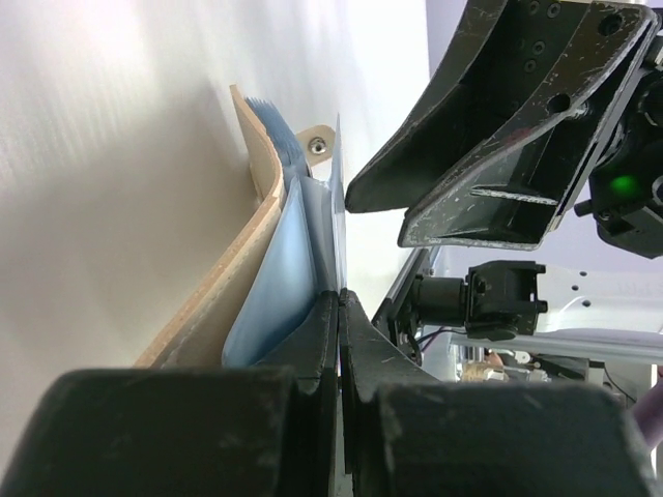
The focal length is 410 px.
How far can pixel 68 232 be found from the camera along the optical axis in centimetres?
12.4

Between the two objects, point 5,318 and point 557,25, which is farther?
point 557,25

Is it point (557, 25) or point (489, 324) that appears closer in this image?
point (557, 25)

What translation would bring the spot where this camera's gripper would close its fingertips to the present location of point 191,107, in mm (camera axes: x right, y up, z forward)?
(-63, 80, 22)

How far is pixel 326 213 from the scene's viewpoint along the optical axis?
0.413 feet

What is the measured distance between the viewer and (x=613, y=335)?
0.753 meters

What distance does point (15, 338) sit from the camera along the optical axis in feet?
0.364

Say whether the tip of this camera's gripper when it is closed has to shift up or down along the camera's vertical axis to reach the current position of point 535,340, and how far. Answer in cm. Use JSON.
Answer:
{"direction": "down", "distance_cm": 15.8}

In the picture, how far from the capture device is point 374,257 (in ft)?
1.327

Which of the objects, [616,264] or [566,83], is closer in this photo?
[566,83]

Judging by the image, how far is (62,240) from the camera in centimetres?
12.2

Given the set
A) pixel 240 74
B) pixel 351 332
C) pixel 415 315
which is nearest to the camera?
pixel 351 332

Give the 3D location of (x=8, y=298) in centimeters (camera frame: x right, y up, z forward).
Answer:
(-9.0, -1.4, 10.9)

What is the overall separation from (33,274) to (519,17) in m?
0.216

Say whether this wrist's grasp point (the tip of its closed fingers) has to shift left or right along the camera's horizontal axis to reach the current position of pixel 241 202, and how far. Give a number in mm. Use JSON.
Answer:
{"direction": "left", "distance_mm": 49}

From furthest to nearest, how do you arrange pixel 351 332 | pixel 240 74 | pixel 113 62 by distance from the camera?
1. pixel 240 74
2. pixel 113 62
3. pixel 351 332

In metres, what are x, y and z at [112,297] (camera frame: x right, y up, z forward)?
(-0.077, -0.017, 0.137)

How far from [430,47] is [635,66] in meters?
0.589

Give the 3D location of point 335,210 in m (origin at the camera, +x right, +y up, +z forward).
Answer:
(-0.001, 0.012, 0.130)

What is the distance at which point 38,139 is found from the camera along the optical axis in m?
0.116

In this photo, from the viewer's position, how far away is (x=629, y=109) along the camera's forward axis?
8.36 inches

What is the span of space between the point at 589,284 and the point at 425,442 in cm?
47.5

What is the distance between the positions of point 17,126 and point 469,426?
0.135m

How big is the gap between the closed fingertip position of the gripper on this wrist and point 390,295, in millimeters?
311

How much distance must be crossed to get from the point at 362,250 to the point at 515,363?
2.546 ft

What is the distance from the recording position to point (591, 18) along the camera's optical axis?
6.14 inches

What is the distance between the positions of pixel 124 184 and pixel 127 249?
2.3 cm
